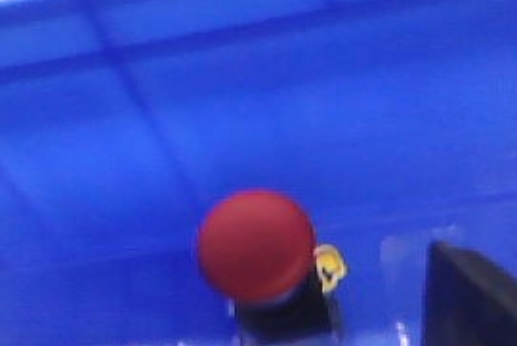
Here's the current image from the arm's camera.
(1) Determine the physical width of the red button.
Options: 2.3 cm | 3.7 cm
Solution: 3.7 cm
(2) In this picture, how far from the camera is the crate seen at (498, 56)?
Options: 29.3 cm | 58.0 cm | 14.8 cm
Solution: 29.3 cm
